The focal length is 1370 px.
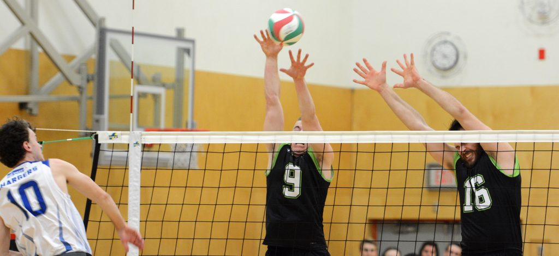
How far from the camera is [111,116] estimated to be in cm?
1847

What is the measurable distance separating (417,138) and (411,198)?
540 inches

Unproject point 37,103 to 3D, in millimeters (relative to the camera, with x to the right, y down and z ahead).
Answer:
(-3252, -326, 18375)

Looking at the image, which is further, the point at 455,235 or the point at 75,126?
the point at 455,235

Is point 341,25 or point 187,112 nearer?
point 187,112

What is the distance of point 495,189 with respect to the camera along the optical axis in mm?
9773

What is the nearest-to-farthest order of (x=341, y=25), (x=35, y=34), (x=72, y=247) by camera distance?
1. (x=72, y=247)
2. (x=35, y=34)
3. (x=341, y=25)

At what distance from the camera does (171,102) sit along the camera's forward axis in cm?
1991

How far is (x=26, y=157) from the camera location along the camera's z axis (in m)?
8.70

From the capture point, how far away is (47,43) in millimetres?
17969

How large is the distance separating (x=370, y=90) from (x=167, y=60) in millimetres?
7007

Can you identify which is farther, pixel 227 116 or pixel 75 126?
pixel 227 116

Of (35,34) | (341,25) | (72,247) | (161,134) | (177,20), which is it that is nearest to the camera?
(72,247)

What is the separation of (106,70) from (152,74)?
139cm

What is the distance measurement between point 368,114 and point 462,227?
16254mm

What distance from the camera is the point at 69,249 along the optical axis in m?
8.31

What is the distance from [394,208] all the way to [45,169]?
638 inches

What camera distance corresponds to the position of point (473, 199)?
389 inches

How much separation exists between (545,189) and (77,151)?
7.84 metres

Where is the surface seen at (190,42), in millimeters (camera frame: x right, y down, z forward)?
(-1310, -1262, 20203)

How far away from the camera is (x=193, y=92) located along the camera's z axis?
66.4ft

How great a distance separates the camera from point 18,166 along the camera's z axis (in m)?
8.58

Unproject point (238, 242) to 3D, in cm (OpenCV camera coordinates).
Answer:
(-67, 188, 2250)
